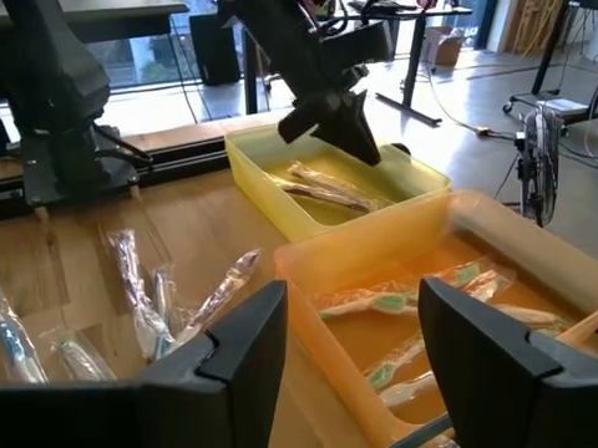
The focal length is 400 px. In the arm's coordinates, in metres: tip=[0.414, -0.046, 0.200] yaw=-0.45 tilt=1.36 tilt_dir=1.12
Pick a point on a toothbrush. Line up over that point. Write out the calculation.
Toothbrush: pixel (19, 349)
Where the gripper would land: below the picture
Gap right in the picture ~ -0.249 m
Gap up in the picture ~ 0.127 m
Picture right, in the arm's axes = (cos(yaw), sin(yaw)) = (cos(-0.45), sin(-0.45)) = (0.900, -0.435)
Picture up, in the arm's axes = (-sin(yaw), cos(yaw)) = (0.435, 0.900)
Move = gap right * picture right + gap up * picture up = -0.249 * (0.900, -0.435) + 0.127 * (0.435, 0.900) = (-0.169, 0.223) m
Goal = tip + move = (0.414, -0.046) + (-0.169, 0.223) = (0.245, 0.177) m
Length of the move = sqrt((-0.169)**2 + 0.223**2) = 0.280 m
Lined up already (within 0.02 m)? 0.280 >= 0.02, so no
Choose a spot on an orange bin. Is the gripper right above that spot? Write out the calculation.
Orange bin: pixel (422, 237)
Where the gripper would land: below the picture
Gap right in the picture ~ 0.100 m
Gap up in the picture ~ 0.287 m
Picture right, in the arm's axes = (cos(yaw), sin(yaw)) = (cos(-0.45), sin(-0.45)) = (0.900, -0.435)
Picture up, in the arm's axes = (-sin(yaw), cos(yaw)) = (0.435, 0.900)
Move = gap right * picture right + gap up * picture up = 0.100 * (0.900, -0.435) + 0.287 * (0.435, 0.900) = (0.215, 0.215) m
Goal = tip + move = (0.414, -0.046) + (0.215, 0.215) = (0.629, 0.169) m
Length of the move = sqrt(0.215**2 + 0.215**2) = 0.304 m
Lined up (within 0.02 m)? 0.304 >= 0.02, so no
